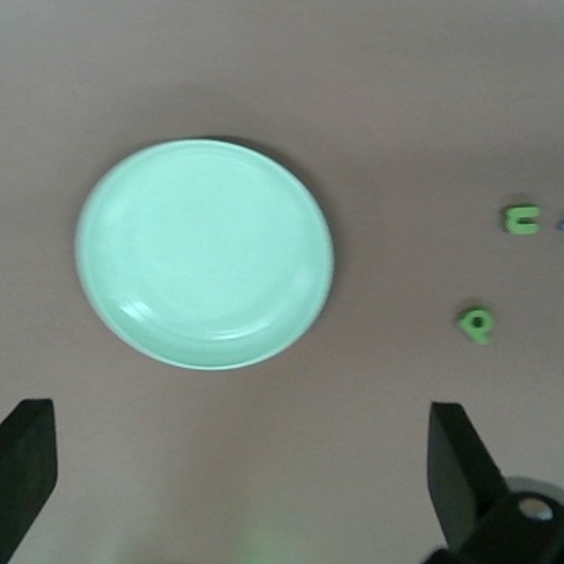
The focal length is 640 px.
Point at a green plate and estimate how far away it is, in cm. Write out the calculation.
Position in the image: (205, 252)
Edge pixels: (77, 254), (332, 254)
Size in pixels = 332 - 77 = 255 px
True size ≈ 20.2 cm
Distance = focal length · true size / size in pixels = 640 · 20.2 / 255 = 50.7 cm
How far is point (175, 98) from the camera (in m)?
0.489
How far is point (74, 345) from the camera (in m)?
0.560
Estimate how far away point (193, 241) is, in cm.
51.9
